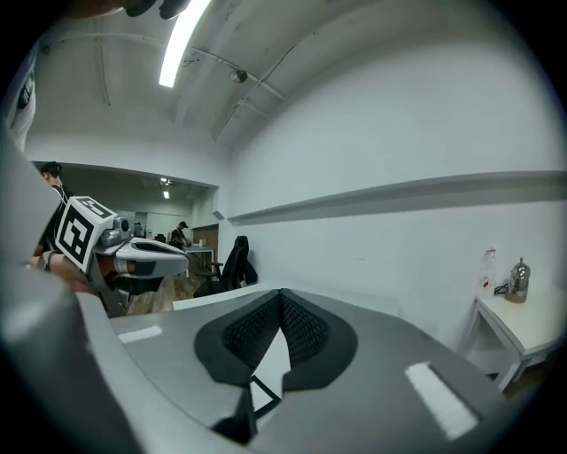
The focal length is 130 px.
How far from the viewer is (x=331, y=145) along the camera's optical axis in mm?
985

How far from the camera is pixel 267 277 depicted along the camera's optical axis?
1715 mm

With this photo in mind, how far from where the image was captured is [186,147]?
201.8 centimetres

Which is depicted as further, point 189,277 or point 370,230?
point 189,277

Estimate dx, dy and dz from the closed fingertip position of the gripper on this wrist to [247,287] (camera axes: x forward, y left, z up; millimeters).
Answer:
(876, 280, -445)

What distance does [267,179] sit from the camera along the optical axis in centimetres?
160.0

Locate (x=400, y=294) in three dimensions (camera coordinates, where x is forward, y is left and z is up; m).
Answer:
(0.679, -0.790, -0.477)

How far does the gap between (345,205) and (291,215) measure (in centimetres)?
62.6

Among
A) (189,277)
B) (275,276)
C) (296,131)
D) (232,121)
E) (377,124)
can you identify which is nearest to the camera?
(377,124)

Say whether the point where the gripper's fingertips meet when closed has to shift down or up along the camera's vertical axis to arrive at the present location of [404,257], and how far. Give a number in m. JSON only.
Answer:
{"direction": "down", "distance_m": 0.165}

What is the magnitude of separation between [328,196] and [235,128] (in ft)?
7.699

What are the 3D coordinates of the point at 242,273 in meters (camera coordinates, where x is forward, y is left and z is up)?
(1.808, 0.596, -0.698)

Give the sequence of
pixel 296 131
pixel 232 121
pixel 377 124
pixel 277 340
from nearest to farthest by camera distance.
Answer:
pixel 277 340
pixel 377 124
pixel 296 131
pixel 232 121

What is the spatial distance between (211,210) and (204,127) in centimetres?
219.5

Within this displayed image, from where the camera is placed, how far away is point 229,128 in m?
2.115

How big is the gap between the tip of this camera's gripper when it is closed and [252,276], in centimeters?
188.5

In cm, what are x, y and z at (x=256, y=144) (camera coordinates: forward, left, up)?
(189.3, 43.1, 126.7)

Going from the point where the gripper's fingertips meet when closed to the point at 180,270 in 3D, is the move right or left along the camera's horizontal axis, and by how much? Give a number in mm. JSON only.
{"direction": "left", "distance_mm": 144}

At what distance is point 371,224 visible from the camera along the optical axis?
887mm

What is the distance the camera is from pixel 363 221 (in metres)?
0.931

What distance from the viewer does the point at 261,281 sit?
70.59 inches

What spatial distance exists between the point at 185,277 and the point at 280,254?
3.025 m

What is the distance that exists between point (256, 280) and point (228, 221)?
132.4cm

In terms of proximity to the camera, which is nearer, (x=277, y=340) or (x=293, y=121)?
(x=277, y=340)

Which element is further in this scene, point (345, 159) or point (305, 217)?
point (305, 217)

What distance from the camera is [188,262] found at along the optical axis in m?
0.176

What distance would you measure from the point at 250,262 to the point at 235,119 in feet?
8.148
